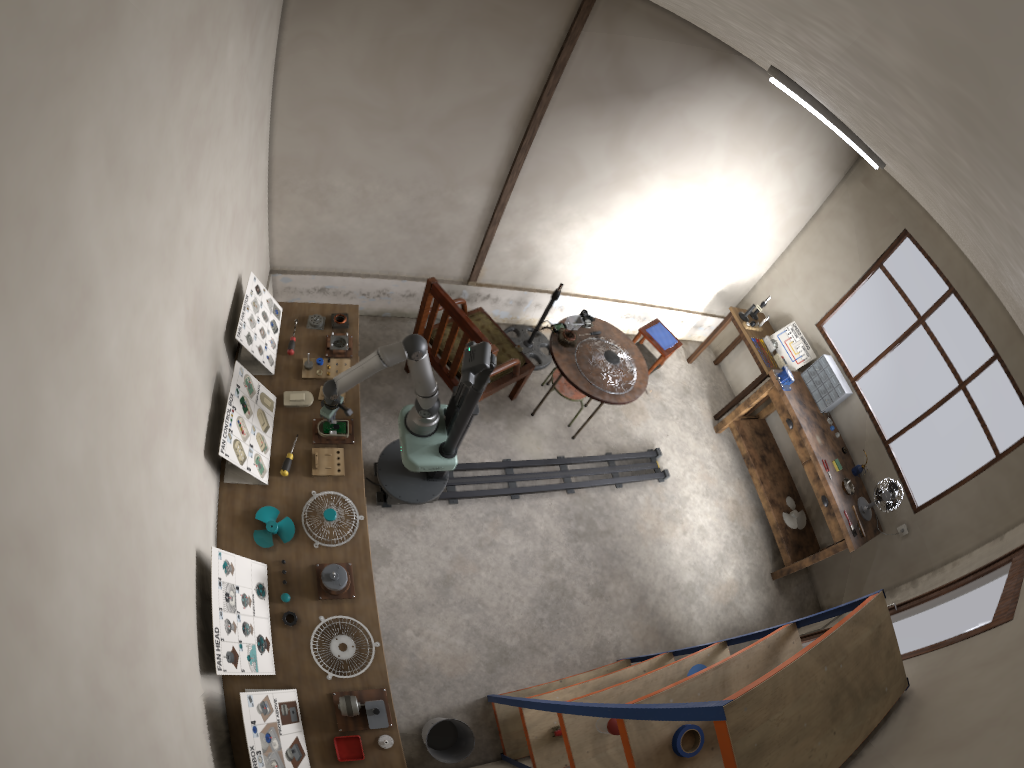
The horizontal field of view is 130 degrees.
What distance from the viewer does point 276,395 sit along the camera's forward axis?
6.061 ft

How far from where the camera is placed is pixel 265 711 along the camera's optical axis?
1009 mm

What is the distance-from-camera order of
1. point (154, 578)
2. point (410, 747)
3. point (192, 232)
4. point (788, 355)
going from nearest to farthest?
point (154, 578), point (192, 232), point (410, 747), point (788, 355)

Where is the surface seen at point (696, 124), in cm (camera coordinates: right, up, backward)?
(122.7, 172.6, -249.3)

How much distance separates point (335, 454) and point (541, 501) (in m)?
1.559

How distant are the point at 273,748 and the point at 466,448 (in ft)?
7.210

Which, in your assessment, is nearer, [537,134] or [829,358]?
[537,134]

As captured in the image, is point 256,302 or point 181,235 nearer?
point 181,235

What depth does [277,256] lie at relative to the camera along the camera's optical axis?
271.3cm

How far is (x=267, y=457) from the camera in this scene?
1.657 m

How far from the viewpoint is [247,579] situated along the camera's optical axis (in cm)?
128.9

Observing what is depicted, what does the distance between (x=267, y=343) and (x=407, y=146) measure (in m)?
1.368

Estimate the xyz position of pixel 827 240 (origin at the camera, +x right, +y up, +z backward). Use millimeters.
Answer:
(2843, 1293, -3244)

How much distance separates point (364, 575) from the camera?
1553mm

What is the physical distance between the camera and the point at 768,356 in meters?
3.539

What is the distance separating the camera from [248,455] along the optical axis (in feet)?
5.024

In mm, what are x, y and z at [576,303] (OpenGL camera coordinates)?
(546, 682, -3764)

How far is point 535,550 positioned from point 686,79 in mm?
3107

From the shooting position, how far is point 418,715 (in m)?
1.902

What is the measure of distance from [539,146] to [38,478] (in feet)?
9.125

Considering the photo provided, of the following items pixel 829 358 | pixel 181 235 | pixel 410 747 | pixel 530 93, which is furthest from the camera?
pixel 829 358

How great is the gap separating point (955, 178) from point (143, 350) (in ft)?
5.553

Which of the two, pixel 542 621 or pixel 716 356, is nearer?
pixel 542 621
